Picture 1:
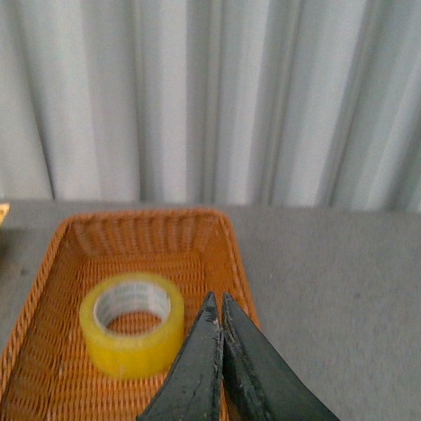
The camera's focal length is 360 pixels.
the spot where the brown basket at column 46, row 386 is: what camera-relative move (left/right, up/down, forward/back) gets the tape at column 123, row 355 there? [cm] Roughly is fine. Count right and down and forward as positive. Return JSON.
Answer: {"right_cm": -8, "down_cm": 4, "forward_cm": 1}
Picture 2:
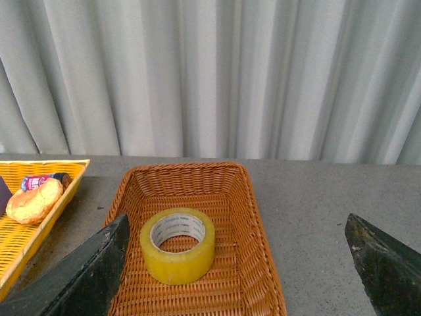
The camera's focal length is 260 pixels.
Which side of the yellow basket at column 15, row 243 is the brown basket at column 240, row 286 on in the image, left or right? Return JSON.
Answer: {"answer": "right"}
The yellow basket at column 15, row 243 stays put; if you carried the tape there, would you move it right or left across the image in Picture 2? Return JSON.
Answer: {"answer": "left"}
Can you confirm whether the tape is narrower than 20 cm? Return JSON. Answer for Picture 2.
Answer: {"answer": true}
